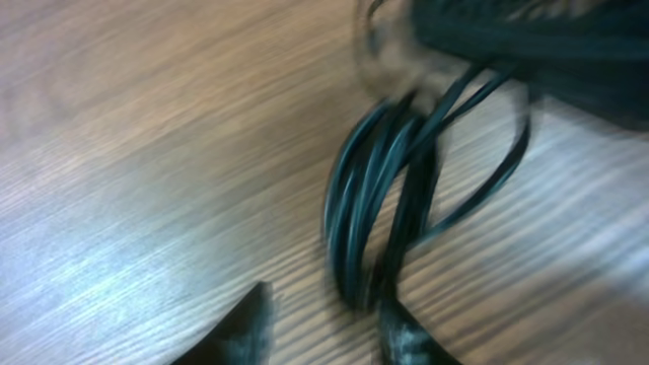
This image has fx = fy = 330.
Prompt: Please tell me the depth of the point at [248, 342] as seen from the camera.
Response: approximately 6.8cm

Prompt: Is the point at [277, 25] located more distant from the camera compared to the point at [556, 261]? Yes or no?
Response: yes

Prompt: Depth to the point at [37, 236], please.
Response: approximately 24.2cm

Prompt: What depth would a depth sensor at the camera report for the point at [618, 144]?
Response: approximately 25.3cm

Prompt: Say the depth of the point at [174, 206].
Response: approximately 24.6cm

